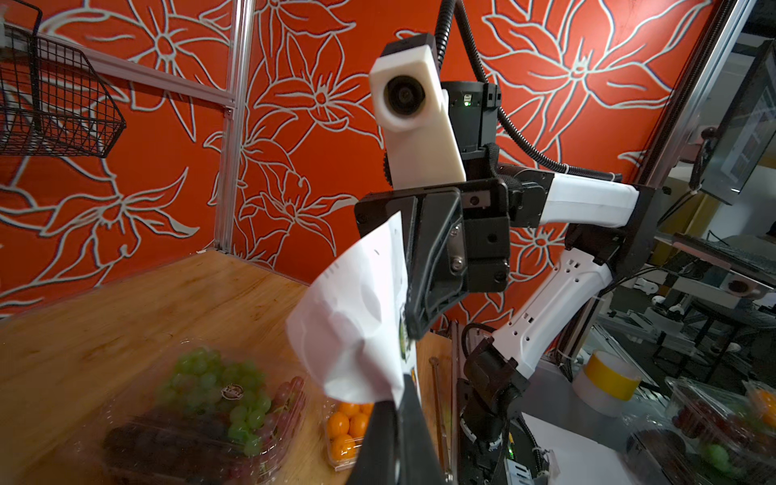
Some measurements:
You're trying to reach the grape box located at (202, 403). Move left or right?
left
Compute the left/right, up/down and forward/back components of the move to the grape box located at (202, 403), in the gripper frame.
22.1 cm left / 21.9 cm down / 13.6 cm forward
